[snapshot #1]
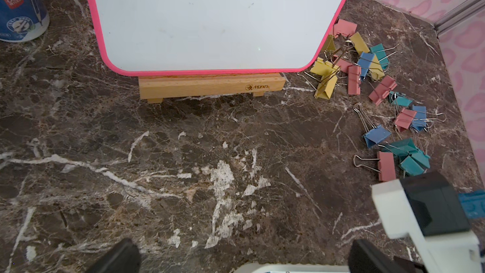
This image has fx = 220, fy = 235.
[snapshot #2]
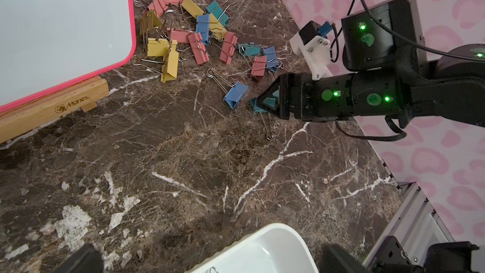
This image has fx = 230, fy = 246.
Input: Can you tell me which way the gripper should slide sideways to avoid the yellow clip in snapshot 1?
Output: Left
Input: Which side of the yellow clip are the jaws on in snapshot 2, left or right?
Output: Right
